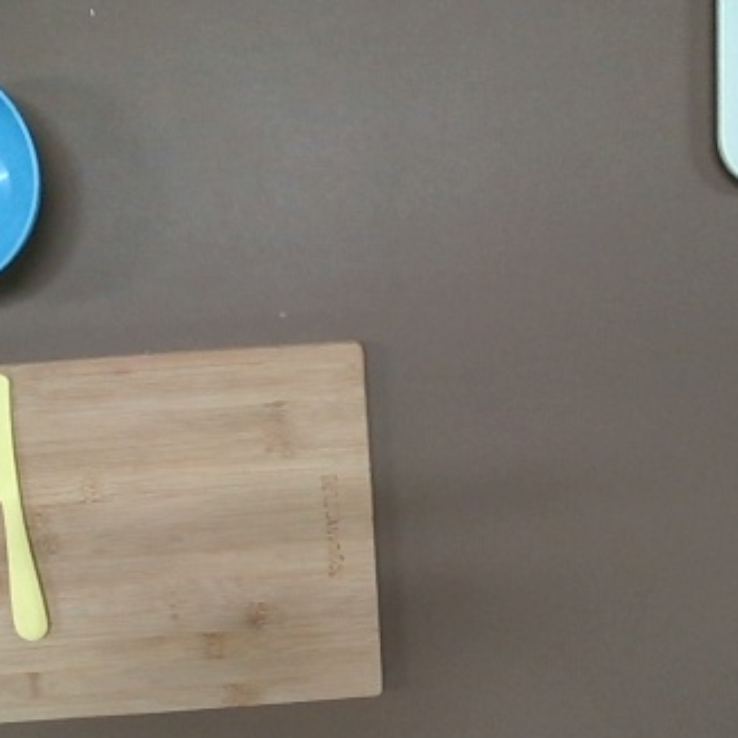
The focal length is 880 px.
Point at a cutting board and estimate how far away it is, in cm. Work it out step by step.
Location: (132, 537)
Edge pixels: (95, 358), (118, 713)
Apparent size = √((118 - 95)² + (713 - 358)²) = 356 px
True size ≈ 23.7 cm
Depth = focal length × true size / apparent size = 880 × 23.7 / 356 = 58.6 cm
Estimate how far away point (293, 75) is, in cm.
53.5
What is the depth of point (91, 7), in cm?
52.6
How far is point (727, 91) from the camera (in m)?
0.542
